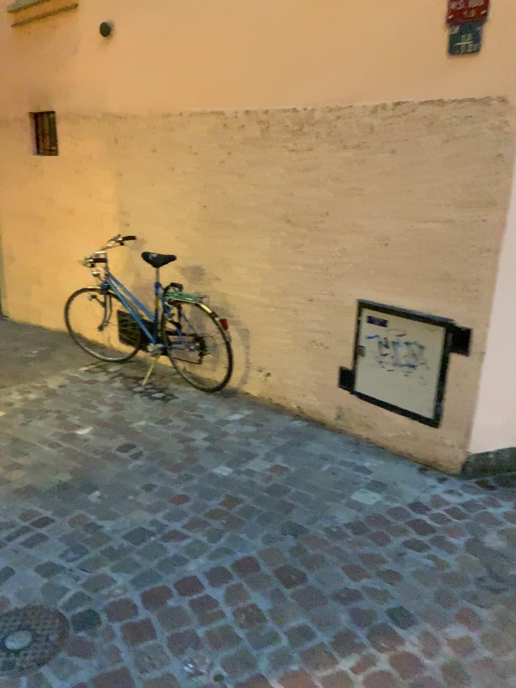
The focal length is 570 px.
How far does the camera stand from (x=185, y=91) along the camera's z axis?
3.69 metres

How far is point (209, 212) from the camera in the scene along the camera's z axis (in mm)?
3748

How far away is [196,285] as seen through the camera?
4.02 m

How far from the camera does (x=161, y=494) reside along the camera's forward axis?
256cm

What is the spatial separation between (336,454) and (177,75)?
102 inches

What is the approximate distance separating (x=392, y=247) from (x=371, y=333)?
1.51 ft

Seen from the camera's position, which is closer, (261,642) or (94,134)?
(261,642)

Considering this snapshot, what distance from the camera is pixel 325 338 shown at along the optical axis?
3.23 metres

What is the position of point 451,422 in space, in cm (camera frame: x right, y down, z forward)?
(92, 41, 272)

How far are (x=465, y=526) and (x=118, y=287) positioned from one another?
9.79 feet

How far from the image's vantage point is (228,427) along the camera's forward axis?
330 cm

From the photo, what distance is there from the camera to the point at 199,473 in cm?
276

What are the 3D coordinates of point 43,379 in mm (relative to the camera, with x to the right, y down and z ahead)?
(-1602, 318, 4293)

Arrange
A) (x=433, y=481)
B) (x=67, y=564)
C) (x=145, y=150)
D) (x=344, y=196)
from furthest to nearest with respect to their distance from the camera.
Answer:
(x=145, y=150) → (x=344, y=196) → (x=433, y=481) → (x=67, y=564)

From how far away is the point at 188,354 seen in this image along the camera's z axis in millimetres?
4219

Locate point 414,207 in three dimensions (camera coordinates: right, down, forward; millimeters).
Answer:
(725, -598, 2650)

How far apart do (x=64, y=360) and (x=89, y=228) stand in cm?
114

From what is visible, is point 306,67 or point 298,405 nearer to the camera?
point 306,67

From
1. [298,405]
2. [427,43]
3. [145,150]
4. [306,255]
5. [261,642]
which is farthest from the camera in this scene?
[145,150]

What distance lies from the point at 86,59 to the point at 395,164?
3.01 m

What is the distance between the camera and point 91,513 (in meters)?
2.40

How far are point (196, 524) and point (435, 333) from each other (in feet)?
4.53

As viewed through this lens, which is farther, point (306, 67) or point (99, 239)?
point (99, 239)
